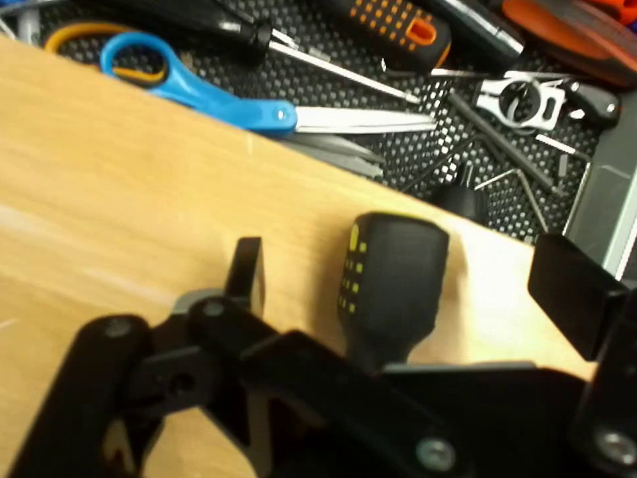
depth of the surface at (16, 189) 18.1 centimetres
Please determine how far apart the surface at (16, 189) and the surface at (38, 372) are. 6.8 centimetres
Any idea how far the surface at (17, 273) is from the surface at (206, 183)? 7.6 centimetres
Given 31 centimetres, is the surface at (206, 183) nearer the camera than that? Yes
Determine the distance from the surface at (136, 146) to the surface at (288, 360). 13.0 centimetres
